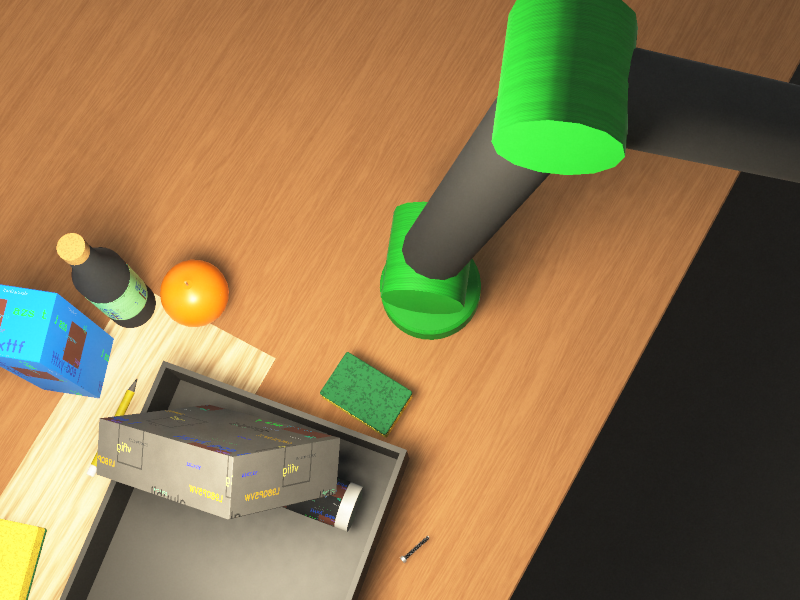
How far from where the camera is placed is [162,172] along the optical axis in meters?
1.436

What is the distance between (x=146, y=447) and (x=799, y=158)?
0.686 m

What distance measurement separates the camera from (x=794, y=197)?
233.0 centimetres

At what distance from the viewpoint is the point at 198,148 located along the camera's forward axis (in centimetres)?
144.2

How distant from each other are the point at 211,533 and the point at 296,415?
0.180 m

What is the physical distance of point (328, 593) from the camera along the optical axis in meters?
1.283

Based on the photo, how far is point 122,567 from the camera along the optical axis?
130.1 centimetres

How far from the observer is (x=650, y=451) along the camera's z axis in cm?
220.4

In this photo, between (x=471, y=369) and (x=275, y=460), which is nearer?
(x=275, y=460)

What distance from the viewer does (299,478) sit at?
1.141 meters

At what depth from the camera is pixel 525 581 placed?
2.149 m

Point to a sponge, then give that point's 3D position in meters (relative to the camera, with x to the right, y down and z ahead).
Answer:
[366,394], at (-0.039, 0.111, 1.318)

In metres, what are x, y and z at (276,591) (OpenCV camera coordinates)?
(-0.142, 0.335, 1.286)

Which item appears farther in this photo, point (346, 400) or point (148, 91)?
point (148, 91)

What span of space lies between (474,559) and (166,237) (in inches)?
21.64

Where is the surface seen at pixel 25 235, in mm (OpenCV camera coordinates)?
(-475, -82, 1421)

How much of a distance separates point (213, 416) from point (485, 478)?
0.325m
